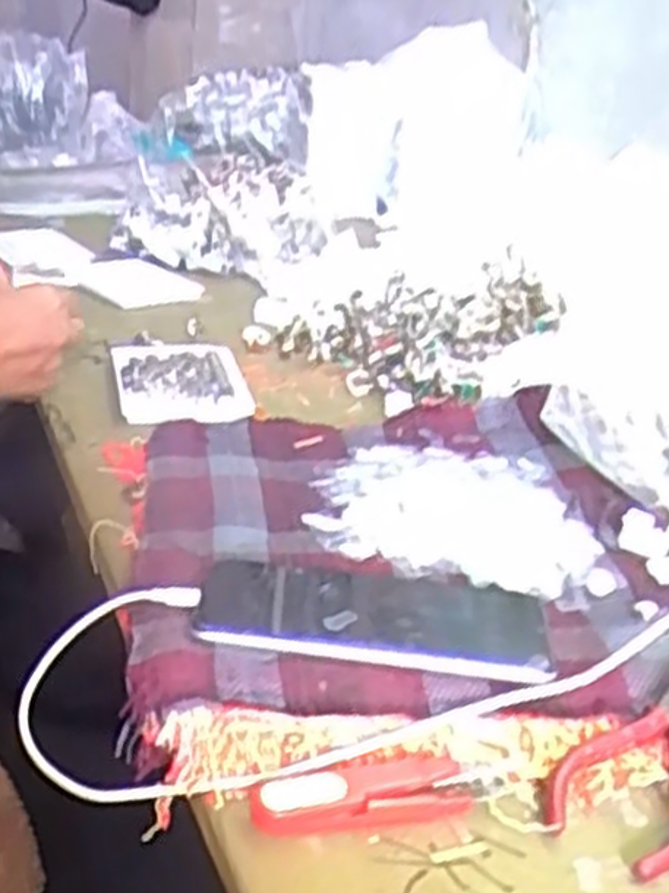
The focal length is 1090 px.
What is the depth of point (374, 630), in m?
0.514
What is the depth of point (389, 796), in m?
0.427
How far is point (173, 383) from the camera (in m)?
0.812
